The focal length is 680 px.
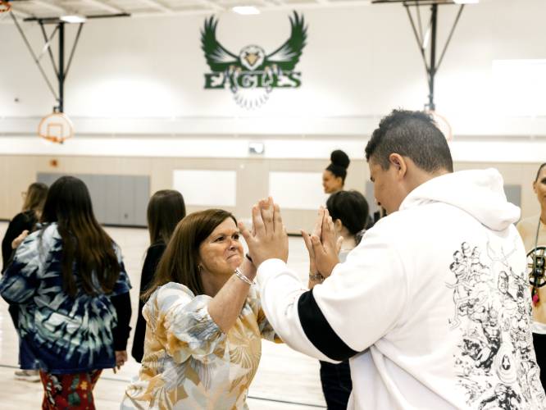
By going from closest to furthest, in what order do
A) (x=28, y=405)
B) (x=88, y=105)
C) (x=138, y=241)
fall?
(x=28, y=405) → (x=138, y=241) → (x=88, y=105)

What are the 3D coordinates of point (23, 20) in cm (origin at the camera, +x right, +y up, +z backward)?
(-778, 576, -2103)

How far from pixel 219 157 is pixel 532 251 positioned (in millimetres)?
16918

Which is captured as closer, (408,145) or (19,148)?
(408,145)

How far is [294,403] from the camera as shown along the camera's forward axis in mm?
5527

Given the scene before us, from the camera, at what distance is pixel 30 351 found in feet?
12.4

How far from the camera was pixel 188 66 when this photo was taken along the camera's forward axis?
789 inches

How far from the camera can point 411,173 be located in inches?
75.5

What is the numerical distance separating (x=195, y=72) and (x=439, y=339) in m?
19.0

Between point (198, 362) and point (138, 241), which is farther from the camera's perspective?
point (138, 241)

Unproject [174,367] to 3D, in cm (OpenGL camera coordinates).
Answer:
(-36, -59, -245)

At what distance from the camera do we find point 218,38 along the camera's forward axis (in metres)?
19.8

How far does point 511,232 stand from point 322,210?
644mm

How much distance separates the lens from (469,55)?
1723cm

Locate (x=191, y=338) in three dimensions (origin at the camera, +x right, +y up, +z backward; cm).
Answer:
(-28, -46, -231)

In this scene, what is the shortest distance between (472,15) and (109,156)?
11.5m

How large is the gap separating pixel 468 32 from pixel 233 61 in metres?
6.63

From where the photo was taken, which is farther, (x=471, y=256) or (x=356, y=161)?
(x=356, y=161)

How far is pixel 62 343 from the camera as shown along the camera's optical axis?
3740 millimetres

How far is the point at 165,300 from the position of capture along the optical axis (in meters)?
2.47

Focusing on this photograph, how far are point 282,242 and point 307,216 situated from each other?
57.4 ft

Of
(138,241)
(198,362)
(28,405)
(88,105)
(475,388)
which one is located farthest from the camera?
(88,105)

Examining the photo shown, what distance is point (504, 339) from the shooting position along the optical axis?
173cm
